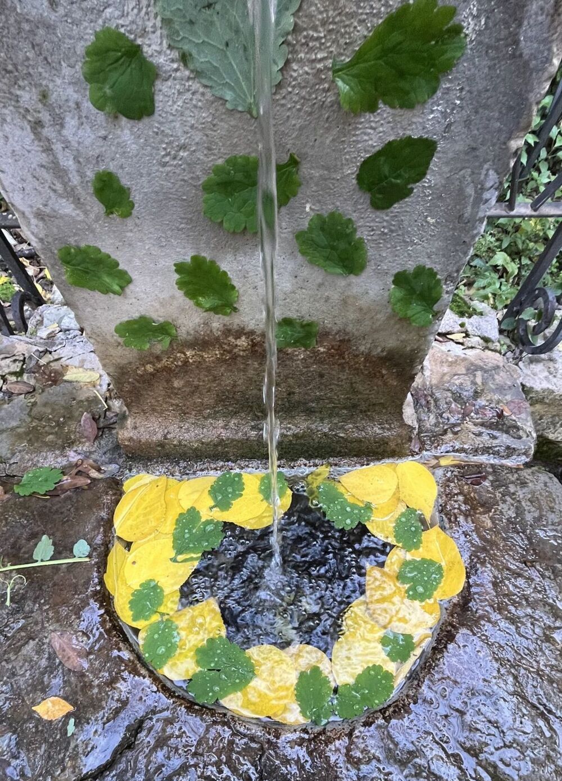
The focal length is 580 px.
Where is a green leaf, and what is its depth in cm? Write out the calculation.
Pixel: (244, 191)
Edge pixels: (203, 208), (298, 168)
Apparent size = √((298 − 203)² + (208 − 168)²) = 103 px
Actual size ≈ 7.6 cm
Distance from the camera = focal length × actual size / apparent size = 580 × 7.6 / 103 = 42.8 cm
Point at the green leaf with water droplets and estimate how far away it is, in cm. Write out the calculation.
Pixel: (220, 670)
Edge pixels: (195, 700), (240, 648)
Apparent size = √((240 − 195)² + (700 − 648)²) = 69 px
Actual size ≈ 5.7 cm
Distance from the camera = focal length × actual size / apparent size = 580 × 5.7 / 69 = 47.9 cm
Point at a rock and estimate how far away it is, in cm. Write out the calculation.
Pixel: (472, 405)
Edge pixels: (422, 366), (531, 455)
Apparent size = √((531 − 422)² + (455 − 366)²) = 141 px
Actual size ≈ 15.6 cm
Distance from the camera = focal length × actual size / apparent size = 580 × 15.6 / 141 = 64.2 cm
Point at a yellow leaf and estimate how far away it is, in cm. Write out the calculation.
Pixel: (358, 645)
Edge pixels: (352, 682), (363, 597)
Apparent size = √((363 − 352)² + (682 − 597)²) = 86 px
Actual size ≈ 7.3 cm
Distance from the camera = focal length × actual size / apparent size = 580 × 7.3 / 86 = 49.2 cm
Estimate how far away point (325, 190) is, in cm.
42.8
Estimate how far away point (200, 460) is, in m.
0.637
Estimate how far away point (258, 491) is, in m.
0.598
